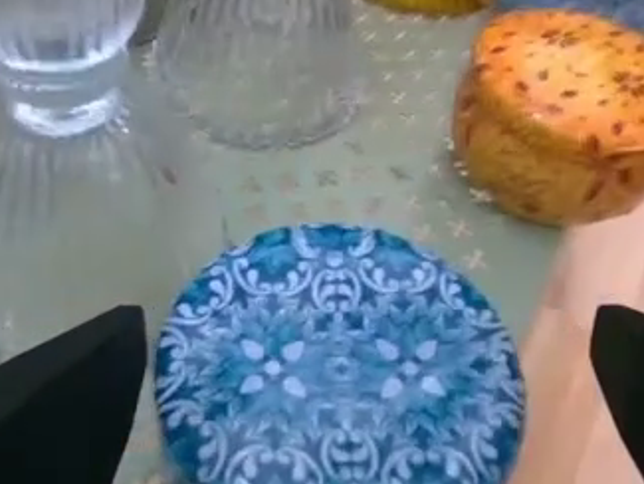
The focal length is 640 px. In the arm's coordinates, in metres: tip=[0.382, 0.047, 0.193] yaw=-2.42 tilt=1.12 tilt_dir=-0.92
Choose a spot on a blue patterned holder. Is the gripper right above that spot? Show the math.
Blue patterned holder: pixel (343, 409)
Where the gripper would land: (364, 368)
Offset right in the picture ≈ -0.004 m
Offset up in the picture ≈ -0.008 m
Picture right, in the arm's axes = (cos(yaw), sin(yaw)) = (cos(-2.42), sin(-2.42)) = (-0.751, -0.661)
Picture up, in the arm's axes = (-sin(yaw), cos(yaw)) = (0.661, -0.751)
Move = offset right × picture right + offset up × picture up = -0.004 × (-0.751, -0.661) + (-0.008) × (0.661, -0.751) = (-0.002, 0.009) m
New position = tip + move = (0.382, 0.047) + (-0.002, 0.009) = (0.380, 0.056) m
Distance to move = √((-0.002)² + 0.009²) = 0.009 m
Lined up (within 0.02 m)? 0.009 < 0.02, so yes
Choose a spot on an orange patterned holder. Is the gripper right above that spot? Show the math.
Orange patterned holder: pixel (577, 116)
Where the gripper would land: (364, 368)
Offset right in the picture ≈ 0.058 m
Offset up in the picture ≈ 0.073 m
Picture right, in the arm's axes = (cos(yaw), sin(yaw)) = (cos(-2.42), sin(-2.42)) = (-0.751, -0.661)
Picture up, in the arm's axes = (-sin(yaw), cos(yaw)) = (0.661, -0.751)
Move = offset right × picture right + offset up × picture up = 0.058 × (-0.751, -0.661) + 0.073 × (0.661, -0.751) = (0.005, -0.093) m
New position = tip + move = (0.382, 0.047) + (0.005, -0.093) = (0.387, -0.046) m
Distance to move = √(0.005² + (-0.093)²) = 0.093 m
Lined up (within 0.02 m)? 0.093 ≥ 0.02, so no
